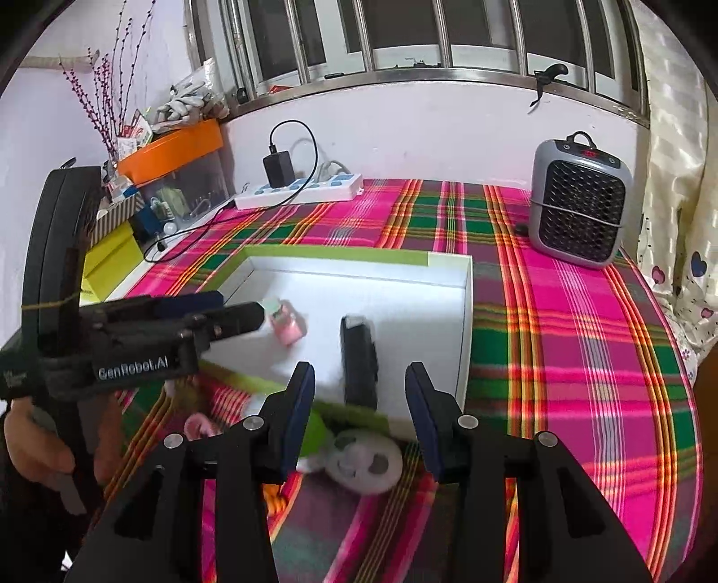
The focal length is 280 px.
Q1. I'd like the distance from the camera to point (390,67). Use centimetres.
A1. about 37.6 centimetres

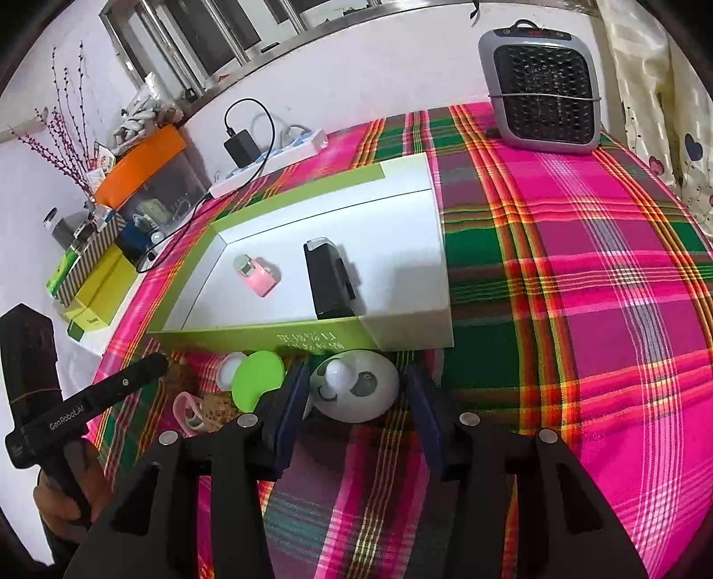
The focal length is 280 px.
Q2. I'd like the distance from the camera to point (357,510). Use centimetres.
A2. about 9.5 centimetres

